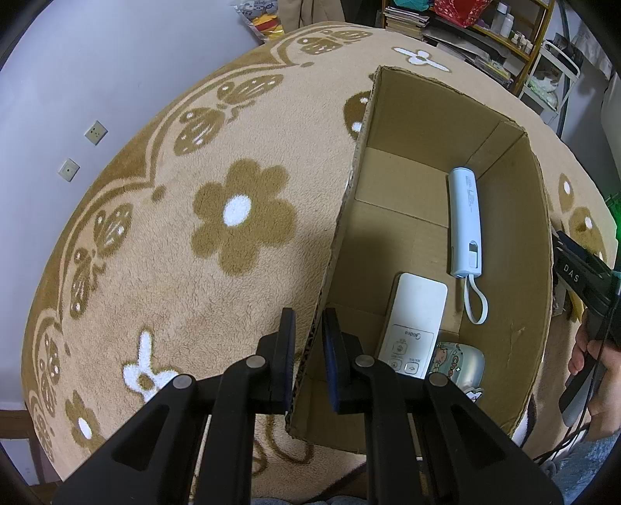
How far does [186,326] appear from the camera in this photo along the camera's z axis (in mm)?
199

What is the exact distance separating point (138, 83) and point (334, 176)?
0.406 m

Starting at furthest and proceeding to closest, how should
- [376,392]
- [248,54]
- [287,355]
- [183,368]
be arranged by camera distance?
[248,54] > [183,368] > [287,355] > [376,392]

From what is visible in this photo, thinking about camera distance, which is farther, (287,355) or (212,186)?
(212,186)

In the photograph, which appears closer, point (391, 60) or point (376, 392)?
point (376, 392)

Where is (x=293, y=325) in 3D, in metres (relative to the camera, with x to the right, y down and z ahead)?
(-0.006, 0.031, 0.102)

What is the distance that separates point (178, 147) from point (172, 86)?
19.1 centimetres

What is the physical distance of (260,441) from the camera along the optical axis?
169 millimetres

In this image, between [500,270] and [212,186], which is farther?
[212,186]

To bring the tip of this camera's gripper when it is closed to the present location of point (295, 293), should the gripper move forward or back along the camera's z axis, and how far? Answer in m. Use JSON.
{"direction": "forward", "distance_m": 0.070}

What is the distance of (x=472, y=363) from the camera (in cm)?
13.0

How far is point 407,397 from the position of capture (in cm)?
6.4

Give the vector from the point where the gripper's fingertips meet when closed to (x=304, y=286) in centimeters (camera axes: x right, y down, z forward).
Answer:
(-0.2, -0.7, 7.1)

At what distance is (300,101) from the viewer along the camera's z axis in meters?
0.263

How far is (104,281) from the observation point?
21.7 cm

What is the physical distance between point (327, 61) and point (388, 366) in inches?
16.10

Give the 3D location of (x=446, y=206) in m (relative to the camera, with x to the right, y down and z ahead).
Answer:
(0.140, -0.048, 0.209)

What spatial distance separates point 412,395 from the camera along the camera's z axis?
0.064 m

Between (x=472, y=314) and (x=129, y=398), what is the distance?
0.366 m

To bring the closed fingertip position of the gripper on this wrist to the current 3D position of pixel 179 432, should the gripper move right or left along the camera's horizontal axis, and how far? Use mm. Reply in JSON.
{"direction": "left", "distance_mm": 35}

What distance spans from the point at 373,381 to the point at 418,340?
12.5 centimetres

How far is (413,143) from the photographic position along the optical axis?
20.1 cm

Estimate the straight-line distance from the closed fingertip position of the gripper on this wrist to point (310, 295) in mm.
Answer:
68

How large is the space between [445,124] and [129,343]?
14.96 inches

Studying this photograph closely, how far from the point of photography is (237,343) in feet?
0.634

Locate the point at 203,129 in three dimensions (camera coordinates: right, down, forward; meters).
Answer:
(-0.141, -0.169, 0.273)

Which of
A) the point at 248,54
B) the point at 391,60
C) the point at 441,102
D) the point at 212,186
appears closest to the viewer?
the point at 441,102
